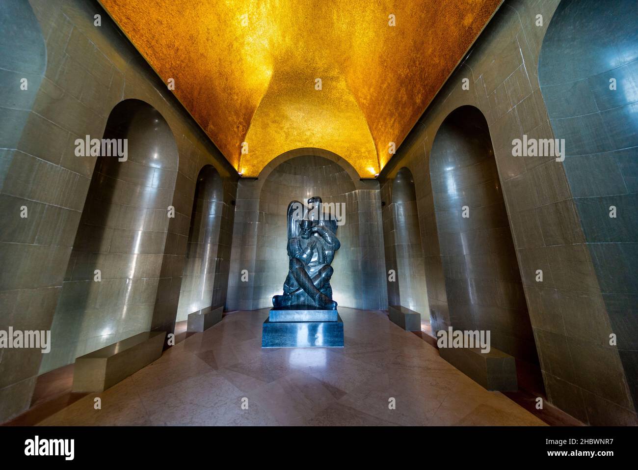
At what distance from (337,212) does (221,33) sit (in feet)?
24.7

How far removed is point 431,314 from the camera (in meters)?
5.74

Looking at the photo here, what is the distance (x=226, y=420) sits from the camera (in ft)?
7.74

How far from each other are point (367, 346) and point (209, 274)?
239 inches

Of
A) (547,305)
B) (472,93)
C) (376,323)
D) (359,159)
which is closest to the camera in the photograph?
(547,305)

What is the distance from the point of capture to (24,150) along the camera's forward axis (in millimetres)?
2631

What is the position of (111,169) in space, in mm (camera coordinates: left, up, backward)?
(5042, 1587, -4980)

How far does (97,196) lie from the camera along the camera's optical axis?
4766mm

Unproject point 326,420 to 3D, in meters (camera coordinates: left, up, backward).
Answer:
(-0.09, -2.13, -2.35)

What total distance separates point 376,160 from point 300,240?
244 inches

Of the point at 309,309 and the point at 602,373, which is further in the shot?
the point at 309,309

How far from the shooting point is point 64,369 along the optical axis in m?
3.97

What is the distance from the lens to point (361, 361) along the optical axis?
12.6 feet

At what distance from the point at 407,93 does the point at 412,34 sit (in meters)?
1.33

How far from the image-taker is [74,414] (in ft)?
8.27

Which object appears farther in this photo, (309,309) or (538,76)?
(309,309)

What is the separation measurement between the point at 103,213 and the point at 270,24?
331 inches

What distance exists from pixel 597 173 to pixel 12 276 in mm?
7415

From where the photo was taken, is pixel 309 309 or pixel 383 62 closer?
pixel 309 309

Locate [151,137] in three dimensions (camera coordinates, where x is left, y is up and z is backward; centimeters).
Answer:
(426, 249, -523)

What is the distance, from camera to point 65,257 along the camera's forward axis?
3045 mm

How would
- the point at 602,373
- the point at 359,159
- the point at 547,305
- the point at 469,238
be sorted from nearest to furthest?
the point at 602,373, the point at 547,305, the point at 469,238, the point at 359,159

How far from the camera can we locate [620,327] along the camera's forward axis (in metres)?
2.30
